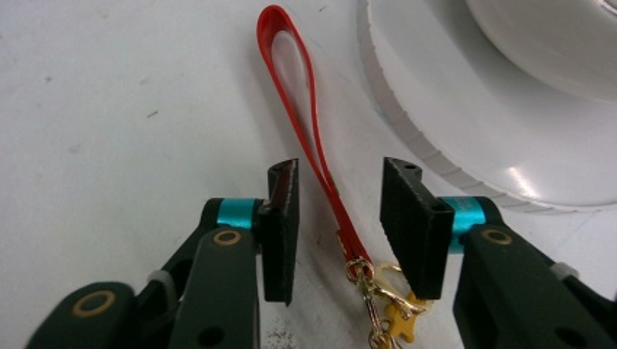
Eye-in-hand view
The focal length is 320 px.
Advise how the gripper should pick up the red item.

Pinch the strap between both fingers

How far from the camera would you say the white stand at (x=437, y=124) is?

12.5 centimeters.

What is the depth value of the red strap at (x=306, y=124)?

13.3 centimeters.

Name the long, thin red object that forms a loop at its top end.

a red wrist strap

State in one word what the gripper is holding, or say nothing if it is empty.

nothing

